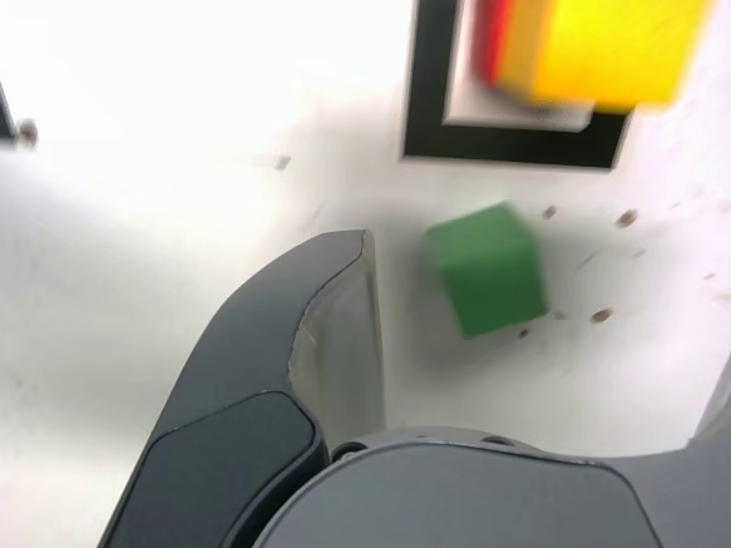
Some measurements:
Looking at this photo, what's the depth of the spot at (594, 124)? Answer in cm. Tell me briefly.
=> From the lens, the spot at (594, 124) is about 21.3cm away.
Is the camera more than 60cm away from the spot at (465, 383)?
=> no
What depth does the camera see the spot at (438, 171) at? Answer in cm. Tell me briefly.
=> The depth of the spot at (438, 171) is 22.3cm.
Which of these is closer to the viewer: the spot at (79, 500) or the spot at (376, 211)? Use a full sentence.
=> Weighing the spot at (79, 500) against the spot at (376, 211) for camera distance, the nearer is the spot at (376, 211).
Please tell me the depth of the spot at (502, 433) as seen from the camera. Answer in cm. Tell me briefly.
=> The spot at (502, 433) appears at a camera distance of 30.3cm.
